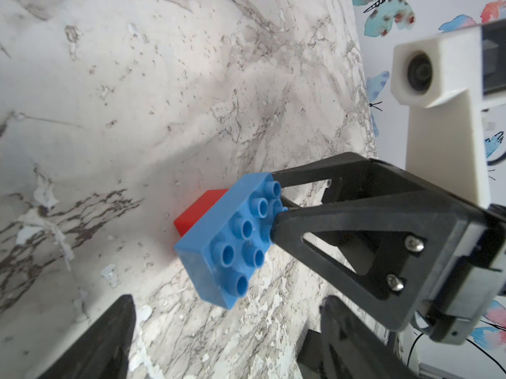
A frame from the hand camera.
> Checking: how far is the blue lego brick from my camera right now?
0.106 m
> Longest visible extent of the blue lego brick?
0.061 m
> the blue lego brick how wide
0.035 m
